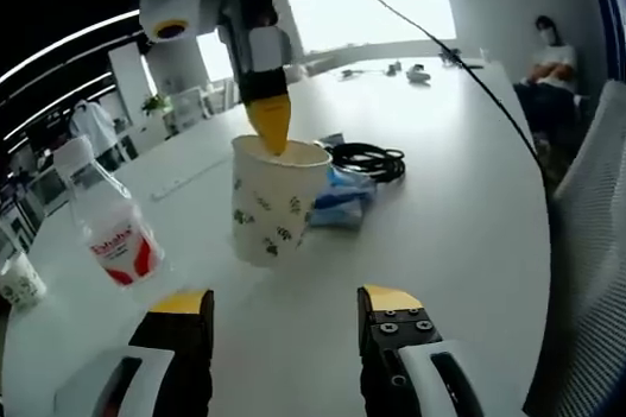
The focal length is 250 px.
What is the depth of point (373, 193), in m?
0.274
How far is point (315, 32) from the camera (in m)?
2.409
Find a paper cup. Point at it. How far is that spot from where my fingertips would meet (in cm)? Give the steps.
Where the fingertips would meet: pixel (274, 282), depth: about 12.4 cm
Paper cup: pixel (274, 189), depth: about 14.6 cm
Ahead = object depth - fingertip depth = 14.6 - 12.4 = 2.2 cm
Right of the fingertips: about 0.0 cm
Down from the fingertips: about -4.8 cm
Distance = sqrt(ahead^2 + right^2 + down^2) = sqrt(2.2^2 + 0.0^2 + (-4.8)^2) = 5.3 cm
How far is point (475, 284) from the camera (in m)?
0.141
